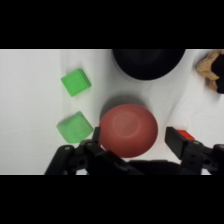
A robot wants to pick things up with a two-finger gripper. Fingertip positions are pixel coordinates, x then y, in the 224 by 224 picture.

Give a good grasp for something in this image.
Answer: [[70, 69], [84, 95]]

